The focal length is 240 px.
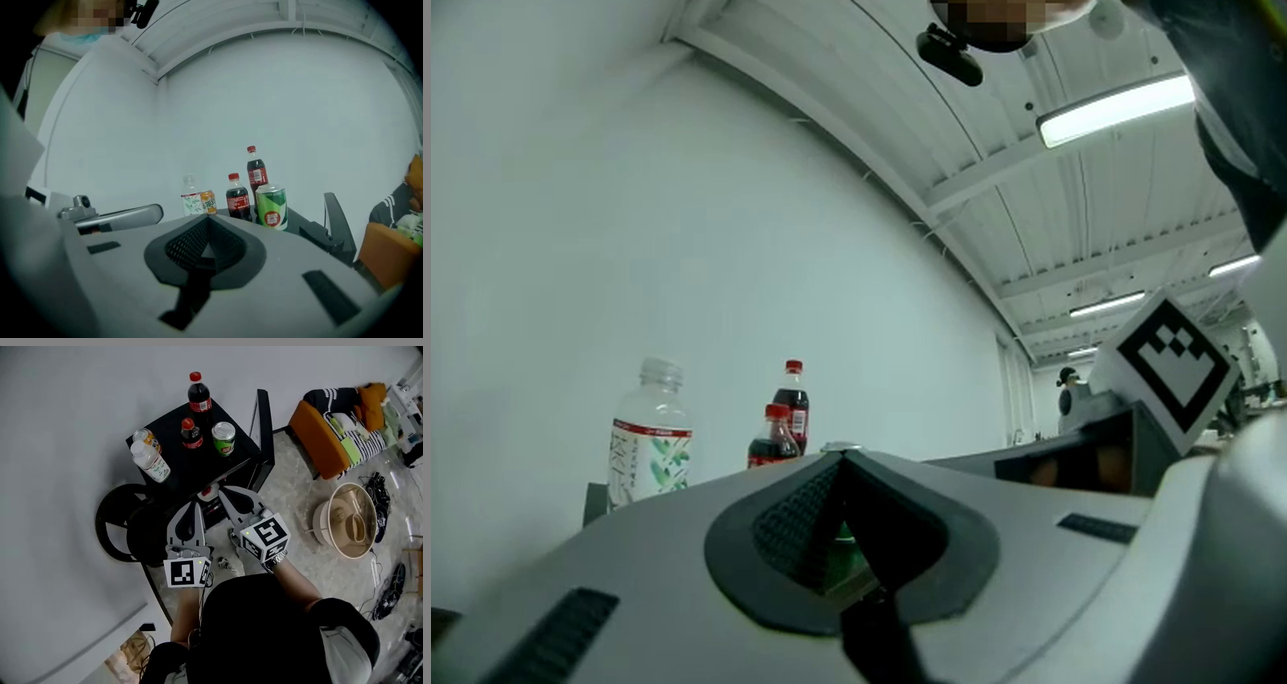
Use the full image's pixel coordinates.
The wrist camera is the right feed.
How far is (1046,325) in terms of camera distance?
3.806m

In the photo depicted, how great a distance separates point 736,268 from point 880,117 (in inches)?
53.66

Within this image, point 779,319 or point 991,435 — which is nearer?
point 779,319

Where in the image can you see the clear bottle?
(650, 442)

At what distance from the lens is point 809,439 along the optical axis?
2.682 ft

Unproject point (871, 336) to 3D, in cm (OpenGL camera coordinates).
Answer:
(6.4, 2.8, -118.8)

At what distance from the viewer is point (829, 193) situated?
1.171m

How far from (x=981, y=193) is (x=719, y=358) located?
2.179m

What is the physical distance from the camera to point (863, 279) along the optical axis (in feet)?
4.037

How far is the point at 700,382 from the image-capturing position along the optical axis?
1.937 ft

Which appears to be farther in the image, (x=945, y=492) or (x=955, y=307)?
(x=955, y=307)

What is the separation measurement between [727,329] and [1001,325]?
3.924 m

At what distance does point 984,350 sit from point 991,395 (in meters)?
0.509

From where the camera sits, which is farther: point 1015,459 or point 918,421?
point 918,421

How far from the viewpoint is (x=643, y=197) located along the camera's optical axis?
499 mm

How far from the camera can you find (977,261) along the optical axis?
251.3 cm

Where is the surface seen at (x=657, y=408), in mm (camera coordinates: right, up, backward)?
(-162, -56, -155)

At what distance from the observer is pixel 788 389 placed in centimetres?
37.7
